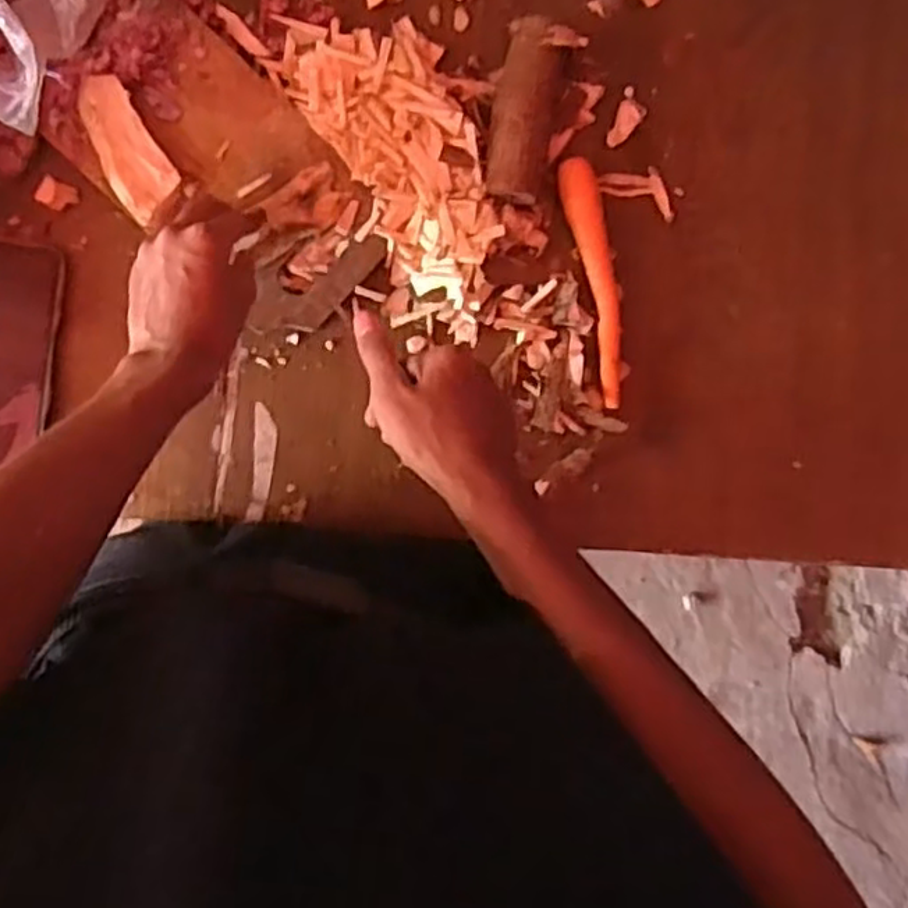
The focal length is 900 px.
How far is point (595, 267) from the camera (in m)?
0.656
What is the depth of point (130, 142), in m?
0.604
